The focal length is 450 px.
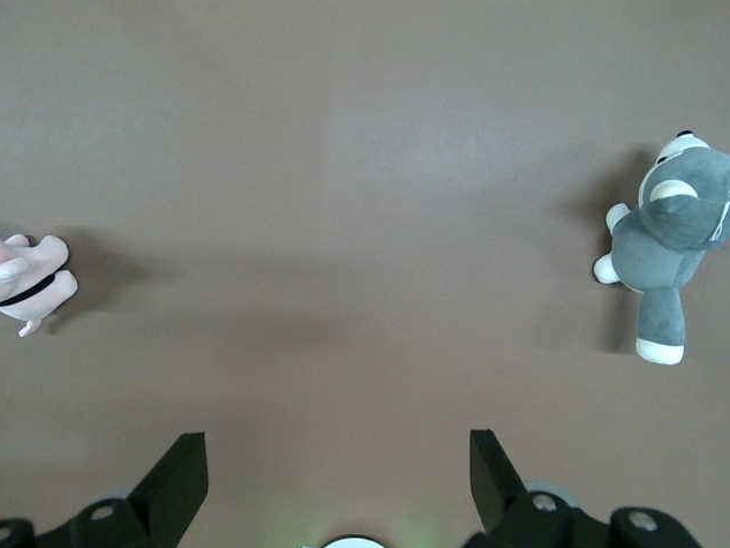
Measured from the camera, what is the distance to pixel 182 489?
5.10 inches

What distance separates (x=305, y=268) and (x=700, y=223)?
0.48 metres

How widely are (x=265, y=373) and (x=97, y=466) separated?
314mm

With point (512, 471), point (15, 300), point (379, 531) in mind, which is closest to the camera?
point (512, 471)

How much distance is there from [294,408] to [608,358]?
1.549 feet

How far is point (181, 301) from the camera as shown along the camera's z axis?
0.65 metres

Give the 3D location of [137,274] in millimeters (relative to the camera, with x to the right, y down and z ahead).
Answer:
(-328, 0, 643)

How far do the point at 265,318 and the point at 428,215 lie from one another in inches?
10.90

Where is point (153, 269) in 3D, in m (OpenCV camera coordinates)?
(-0.304, -0.007, 0.642)

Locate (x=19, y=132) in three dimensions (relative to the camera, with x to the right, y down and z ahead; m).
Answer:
(-0.476, -0.195, 0.612)

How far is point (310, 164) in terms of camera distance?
2.015 feet

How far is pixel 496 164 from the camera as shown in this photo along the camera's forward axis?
0.61 m

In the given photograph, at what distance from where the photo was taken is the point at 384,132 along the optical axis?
60.6 cm

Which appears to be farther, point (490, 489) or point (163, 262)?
point (163, 262)

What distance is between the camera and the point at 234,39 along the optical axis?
0.59 metres

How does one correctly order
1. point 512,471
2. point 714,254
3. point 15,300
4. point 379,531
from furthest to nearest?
point 379,531, point 714,254, point 15,300, point 512,471

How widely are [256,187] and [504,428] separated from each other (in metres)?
0.51

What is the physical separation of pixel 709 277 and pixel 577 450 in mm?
317

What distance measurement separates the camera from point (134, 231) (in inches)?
24.92

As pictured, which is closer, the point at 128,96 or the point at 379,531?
the point at 128,96

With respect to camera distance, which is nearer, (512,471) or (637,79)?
(512,471)

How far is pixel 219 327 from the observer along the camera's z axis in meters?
0.65

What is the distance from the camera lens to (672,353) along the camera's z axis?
553 mm
